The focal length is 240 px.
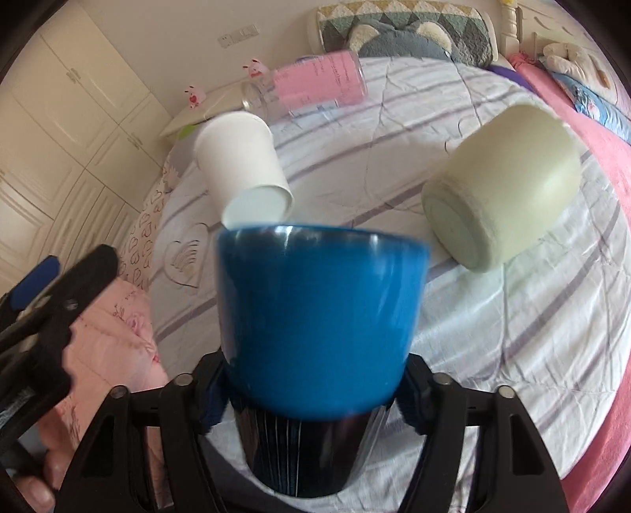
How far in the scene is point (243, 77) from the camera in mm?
1088

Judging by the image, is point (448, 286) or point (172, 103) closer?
point (448, 286)

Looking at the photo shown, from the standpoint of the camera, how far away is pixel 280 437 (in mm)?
65

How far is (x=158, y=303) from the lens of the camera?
20.1 centimetres

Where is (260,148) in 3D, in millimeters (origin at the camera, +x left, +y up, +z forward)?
(37, 90, 161)

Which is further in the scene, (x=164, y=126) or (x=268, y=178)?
(x=164, y=126)

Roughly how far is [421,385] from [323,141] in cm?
22.0

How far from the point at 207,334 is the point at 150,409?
10.8 cm

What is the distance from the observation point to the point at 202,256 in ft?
0.653

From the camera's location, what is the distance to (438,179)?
4.09 inches

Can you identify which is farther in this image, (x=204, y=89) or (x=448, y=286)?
(x=204, y=89)

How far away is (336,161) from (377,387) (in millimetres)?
184

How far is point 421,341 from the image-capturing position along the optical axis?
12.3 cm

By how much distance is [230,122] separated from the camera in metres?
0.163

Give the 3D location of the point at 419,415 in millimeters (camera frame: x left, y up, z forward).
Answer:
(-34, -46, 62)

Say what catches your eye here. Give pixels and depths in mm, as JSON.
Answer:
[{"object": "blue cup", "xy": [319, 315], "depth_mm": 59}, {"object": "white paper cup", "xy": [245, 165], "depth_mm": 150}, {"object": "pink label", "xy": [315, 82], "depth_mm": 197}, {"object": "pale green cup", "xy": [501, 186], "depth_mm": 82}, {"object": "striped quilt", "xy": [493, 315], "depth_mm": 112}]

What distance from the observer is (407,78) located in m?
0.231

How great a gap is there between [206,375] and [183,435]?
29 mm
